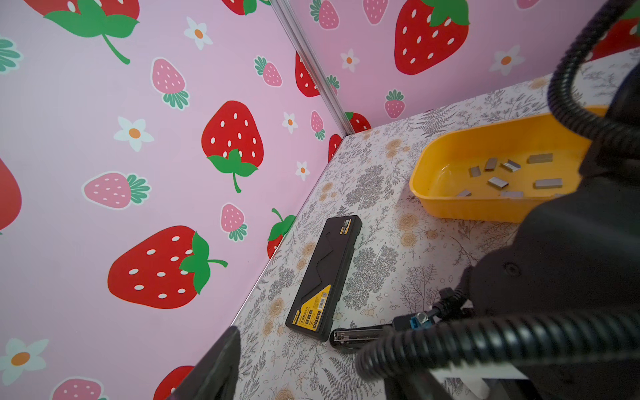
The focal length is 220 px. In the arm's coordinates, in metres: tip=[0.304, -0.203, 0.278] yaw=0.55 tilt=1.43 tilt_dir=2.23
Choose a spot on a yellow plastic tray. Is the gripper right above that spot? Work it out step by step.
Yellow plastic tray: at (432, 204)
Where the gripper would land: below the image
Error right in the image ≈ 0.098 m
Error up in the image ≈ 0.255 m
Image right, in the arm's axes = (cos(yaw), sin(yaw)) = (cos(0.55), sin(0.55)) = (0.853, 0.523)
Image up, in the arm's axes = (-sin(yaw), cos(yaw)) = (-0.523, 0.853)
Move = error right * image right + error up * image up = 0.098 * (0.853, 0.523) + 0.255 * (-0.523, 0.853) = (-0.050, 0.269) m
Target = tip + move = (0.304, -0.203) + (-0.050, 0.269) = (0.254, 0.066) m
Distance to move = sqrt((-0.050)^2 + 0.269^2) = 0.274 m
Lined up (within 0.02 m)? 0.274 >= 0.02, so no
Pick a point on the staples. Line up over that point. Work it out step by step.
Staples: at (497, 182)
Where the gripper would land: below the image
Error right in the image ≈ 0.202 m
Error up in the image ≈ 0.276 m
Image right, in the arm's axes = (cos(yaw), sin(yaw)) = (cos(0.55), sin(0.55)) = (0.853, 0.523)
Image up, in the arm's axes = (-sin(yaw), cos(yaw)) = (-0.523, 0.853)
Move = error right * image right + error up * image up = 0.202 * (0.853, 0.523) + 0.276 * (-0.523, 0.853) = (0.028, 0.341) m
Target = tip + move = (0.304, -0.203) + (0.028, 0.341) = (0.332, 0.138) m
Distance to move = sqrt(0.028^2 + 0.341^2) = 0.342 m
Already lined up (within 0.02 m)? 0.342 >= 0.02, so no
